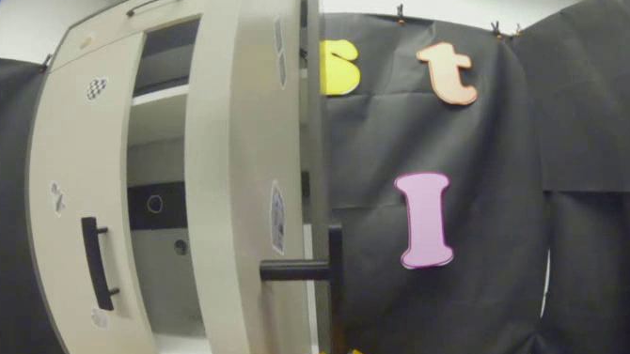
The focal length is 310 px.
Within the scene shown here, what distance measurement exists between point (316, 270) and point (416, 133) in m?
0.862

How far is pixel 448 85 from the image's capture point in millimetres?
902

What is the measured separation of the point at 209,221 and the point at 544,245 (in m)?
1.071

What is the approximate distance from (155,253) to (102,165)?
0.397 metres

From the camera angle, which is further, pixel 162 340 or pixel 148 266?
pixel 148 266

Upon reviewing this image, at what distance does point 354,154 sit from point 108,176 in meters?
0.694

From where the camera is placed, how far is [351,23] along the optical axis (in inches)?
39.15

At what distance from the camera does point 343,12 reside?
1006 millimetres

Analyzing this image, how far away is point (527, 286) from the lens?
77.3 centimetres

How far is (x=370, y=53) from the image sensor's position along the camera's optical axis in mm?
965

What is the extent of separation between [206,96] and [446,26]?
3.862ft

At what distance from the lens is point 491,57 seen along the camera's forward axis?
89.4 cm

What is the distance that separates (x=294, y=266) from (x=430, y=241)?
0.814 meters

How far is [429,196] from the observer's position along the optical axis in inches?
33.54

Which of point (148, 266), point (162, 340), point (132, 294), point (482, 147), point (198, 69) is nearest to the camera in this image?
point (198, 69)

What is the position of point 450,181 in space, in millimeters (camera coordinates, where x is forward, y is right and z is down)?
(852, 407, 2)

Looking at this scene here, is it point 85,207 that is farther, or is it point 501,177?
point 501,177

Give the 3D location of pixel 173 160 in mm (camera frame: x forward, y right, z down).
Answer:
(664, -332, -60)

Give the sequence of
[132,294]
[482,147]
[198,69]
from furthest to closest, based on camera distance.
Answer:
1. [482,147]
2. [132,294]
3. [198,69]

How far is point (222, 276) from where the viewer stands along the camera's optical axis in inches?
3.65

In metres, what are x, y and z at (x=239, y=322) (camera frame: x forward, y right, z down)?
(0.091, -0.027, 0.056)

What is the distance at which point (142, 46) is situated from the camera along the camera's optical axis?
39.1 centimetres

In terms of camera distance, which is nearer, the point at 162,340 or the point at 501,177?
the point at 162,340
